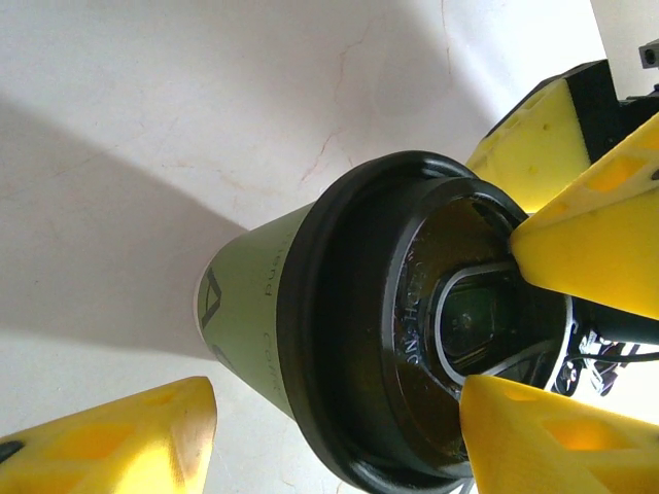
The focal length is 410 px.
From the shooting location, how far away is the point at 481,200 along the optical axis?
10.0 cm

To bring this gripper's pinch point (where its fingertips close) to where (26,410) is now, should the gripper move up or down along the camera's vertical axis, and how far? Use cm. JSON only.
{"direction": "down", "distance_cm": 2.2}

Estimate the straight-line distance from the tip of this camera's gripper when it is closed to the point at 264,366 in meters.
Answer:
0.02

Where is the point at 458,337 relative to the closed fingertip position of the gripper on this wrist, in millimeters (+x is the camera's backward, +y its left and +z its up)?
(-4, -29, 13)

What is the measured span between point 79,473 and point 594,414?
8.4 cm

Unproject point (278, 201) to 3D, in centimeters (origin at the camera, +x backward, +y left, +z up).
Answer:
(-20.4, 2.6, 2.3)

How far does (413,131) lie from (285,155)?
4.07 inches

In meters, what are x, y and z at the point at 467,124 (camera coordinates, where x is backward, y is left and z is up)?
(-0.307, -0.105, 0.093)

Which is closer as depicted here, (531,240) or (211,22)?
(531,240)

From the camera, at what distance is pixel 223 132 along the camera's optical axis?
189 mm

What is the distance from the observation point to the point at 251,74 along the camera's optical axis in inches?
7.87

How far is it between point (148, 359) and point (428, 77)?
24.8cm

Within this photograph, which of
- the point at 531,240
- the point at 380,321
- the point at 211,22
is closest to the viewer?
the point at 380,321

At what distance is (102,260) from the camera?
0.16m

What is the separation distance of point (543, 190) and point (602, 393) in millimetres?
365

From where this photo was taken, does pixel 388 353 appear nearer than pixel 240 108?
Yes

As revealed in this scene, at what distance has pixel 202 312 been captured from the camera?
16.2 centimetres

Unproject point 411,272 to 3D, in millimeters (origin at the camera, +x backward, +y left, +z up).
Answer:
(-85, -17, -5)

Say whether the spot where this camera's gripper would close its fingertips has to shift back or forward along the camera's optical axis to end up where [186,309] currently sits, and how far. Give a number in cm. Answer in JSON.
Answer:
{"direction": "forward", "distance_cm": 8.0}

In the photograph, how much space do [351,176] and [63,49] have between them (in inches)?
5.32

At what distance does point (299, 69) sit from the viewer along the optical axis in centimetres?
21.7

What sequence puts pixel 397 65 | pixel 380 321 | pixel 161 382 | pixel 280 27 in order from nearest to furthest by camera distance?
pixel 380 321
pixel 161 382
pixel 280 27
pixel 397 65

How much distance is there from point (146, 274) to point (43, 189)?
4.7cm

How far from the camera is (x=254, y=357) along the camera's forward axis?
10.7 cm

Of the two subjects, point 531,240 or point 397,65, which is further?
point 397,65

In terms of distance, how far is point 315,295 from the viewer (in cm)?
8.3

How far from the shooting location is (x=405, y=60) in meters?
0.27
